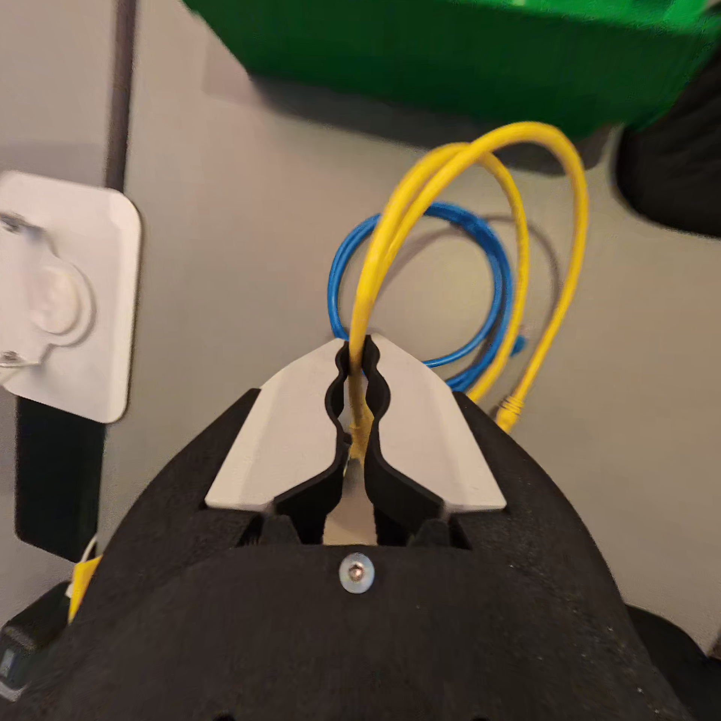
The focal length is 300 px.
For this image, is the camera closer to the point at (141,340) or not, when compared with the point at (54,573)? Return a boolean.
true

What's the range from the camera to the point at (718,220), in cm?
19.0 centimeters

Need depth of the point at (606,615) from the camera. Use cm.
4.8 centimeters

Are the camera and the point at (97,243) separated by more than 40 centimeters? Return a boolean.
false

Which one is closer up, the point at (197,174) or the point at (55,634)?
the point at (197,174)

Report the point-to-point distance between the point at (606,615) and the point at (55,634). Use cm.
52.5 centimeters

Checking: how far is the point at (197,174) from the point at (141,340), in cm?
16.3 centimeters

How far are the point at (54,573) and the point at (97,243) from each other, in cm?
39.8 centimeters

